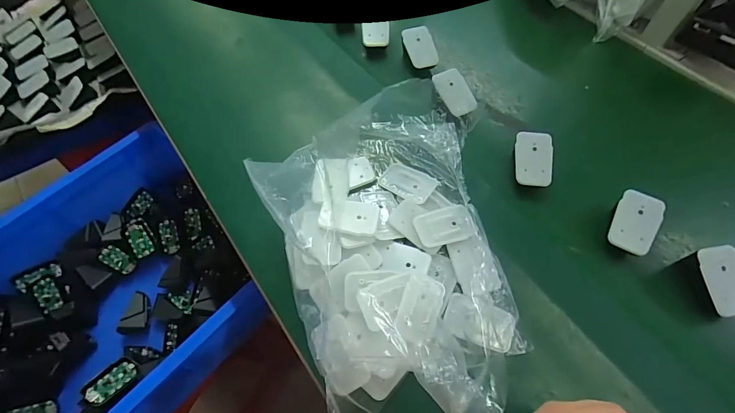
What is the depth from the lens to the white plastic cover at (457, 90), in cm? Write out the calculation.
Edge pixels: (443, 71), (466, 114)
Actual size across the line of sight ≈ 6.9 cm
Size in the image = √((466 − 443)² + (114 − 71)²) = 49 px
Focal length ≈ 370 px
Distance = focal length × actual size ÷ size in the image = 370 × 6.9 ÷ 49 = 52.1 cm
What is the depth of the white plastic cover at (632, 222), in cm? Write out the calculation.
Edge pixels: (646, 194), (624, 250)
Actual size across the line of sight ≈ 6.9 cm
Size in the image = √((646 − 624)² + (250 − 194)²) = 60 px
Distance = focal length × actual size ÷ size in the image = 370 × 6.9 ÷ 60 = 42.5 cm
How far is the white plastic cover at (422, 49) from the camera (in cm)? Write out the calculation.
Edge pixels: (413, 27), (428, 67)
Actual size across the line of sight ≈ 6.6 cm
Size in the image = √((428 − 413)² + (67 − 27)²) = 43 px
Distance = focal length × actual size ÷ size in the image = 370 × 6.6 ÷ 43 = 56.8 cm
